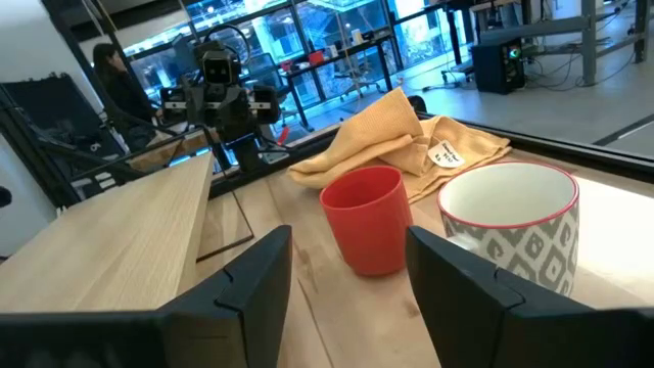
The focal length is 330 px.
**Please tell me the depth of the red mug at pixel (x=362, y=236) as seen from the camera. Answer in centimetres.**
31.2 centimetres from the camera.

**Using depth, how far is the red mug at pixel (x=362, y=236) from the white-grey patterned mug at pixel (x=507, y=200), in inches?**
About 5.0 inches.

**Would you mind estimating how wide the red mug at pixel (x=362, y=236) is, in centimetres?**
I'd say 7.8 centimetres.

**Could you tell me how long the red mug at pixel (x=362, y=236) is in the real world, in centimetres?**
Roughly 11.5 centimetres at its longest.

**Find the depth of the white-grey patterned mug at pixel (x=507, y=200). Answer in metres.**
About 0.246 metres from the camera.

